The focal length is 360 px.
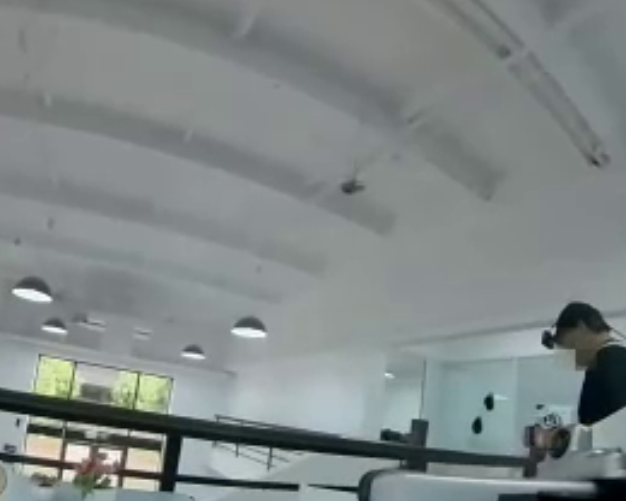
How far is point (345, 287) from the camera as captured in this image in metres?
5.84

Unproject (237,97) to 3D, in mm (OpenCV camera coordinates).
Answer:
(-586, -1341, 3217)

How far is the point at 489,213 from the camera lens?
4.29 meters

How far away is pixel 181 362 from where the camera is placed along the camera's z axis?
5.93m

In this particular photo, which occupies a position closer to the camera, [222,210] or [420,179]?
[420,179]

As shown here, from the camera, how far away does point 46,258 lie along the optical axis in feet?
17.13

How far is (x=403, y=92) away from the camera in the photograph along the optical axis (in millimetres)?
3084

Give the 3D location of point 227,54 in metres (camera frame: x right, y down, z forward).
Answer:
(-0.519, -1.418, 2.595)

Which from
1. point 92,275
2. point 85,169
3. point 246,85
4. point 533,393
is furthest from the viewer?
point 92,275

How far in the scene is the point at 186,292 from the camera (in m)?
6.55

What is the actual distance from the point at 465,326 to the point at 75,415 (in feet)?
13.07

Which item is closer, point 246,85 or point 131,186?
point 246,85

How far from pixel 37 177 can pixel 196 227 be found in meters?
2.18

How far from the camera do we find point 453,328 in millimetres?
4160

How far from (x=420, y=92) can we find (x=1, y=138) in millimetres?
4058

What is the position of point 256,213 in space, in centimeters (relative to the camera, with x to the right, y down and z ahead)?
(-70.3, -49.1, 482.3)

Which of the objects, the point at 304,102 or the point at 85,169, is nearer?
the point at 304,102

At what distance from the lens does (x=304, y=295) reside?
6.55 meters

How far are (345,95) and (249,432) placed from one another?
8.732 feet

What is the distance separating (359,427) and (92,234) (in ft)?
15.31

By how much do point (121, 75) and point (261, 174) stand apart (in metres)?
1.71

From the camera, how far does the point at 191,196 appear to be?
4.50 metres

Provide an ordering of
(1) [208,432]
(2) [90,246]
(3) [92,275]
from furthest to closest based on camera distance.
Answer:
(3) [92,275] → (2) [90,246] → (1) [208,432]
